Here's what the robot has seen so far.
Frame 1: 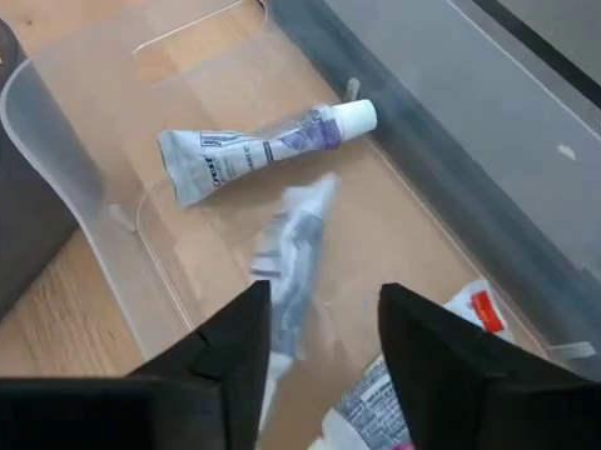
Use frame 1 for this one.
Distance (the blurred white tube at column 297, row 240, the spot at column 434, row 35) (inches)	3.5
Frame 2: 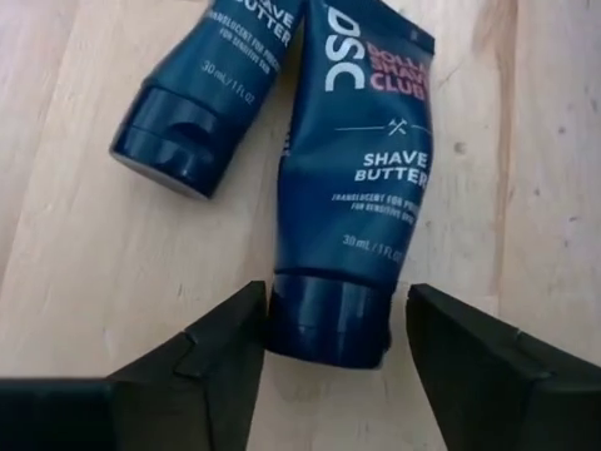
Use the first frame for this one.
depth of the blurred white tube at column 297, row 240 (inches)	6.6
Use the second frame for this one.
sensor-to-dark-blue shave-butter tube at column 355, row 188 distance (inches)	3.6
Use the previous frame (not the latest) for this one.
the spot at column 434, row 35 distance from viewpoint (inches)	5.4
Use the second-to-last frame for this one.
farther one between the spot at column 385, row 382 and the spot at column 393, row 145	spot at column 393, row 145
